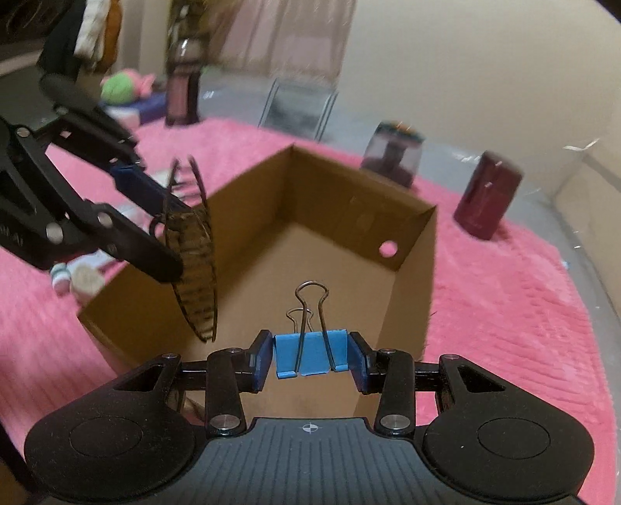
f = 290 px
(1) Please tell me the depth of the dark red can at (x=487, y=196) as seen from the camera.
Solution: 21.2 inches
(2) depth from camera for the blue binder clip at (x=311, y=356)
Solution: 5.6 inches
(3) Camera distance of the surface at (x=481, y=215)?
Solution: 22.1 inches
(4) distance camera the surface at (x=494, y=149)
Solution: 42.4 inches
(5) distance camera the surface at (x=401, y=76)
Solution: 41.5 inches
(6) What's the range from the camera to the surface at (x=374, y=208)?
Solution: 15.1 inches
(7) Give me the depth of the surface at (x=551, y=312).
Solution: 17.1 inches
